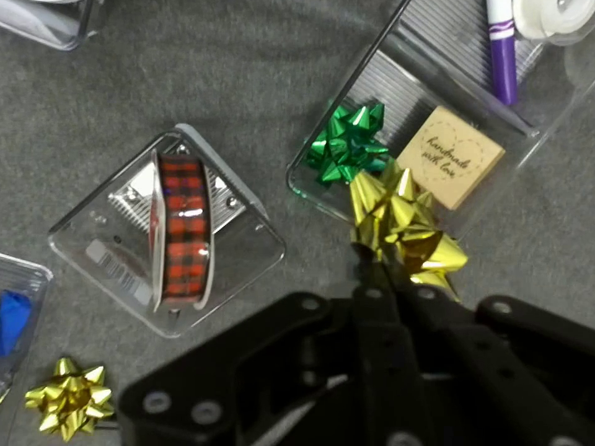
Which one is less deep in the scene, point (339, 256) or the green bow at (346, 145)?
The green bow at (346, 145) is the nearer one.
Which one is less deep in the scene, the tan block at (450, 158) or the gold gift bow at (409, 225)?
The gold gift bow is the nearer one.
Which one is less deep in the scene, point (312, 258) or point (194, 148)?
Point (194, 148) is the nearer one.
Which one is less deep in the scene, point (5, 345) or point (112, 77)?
Point (112, 77) is the nearer one.
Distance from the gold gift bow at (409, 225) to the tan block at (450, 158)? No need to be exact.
Close to 16 cm.
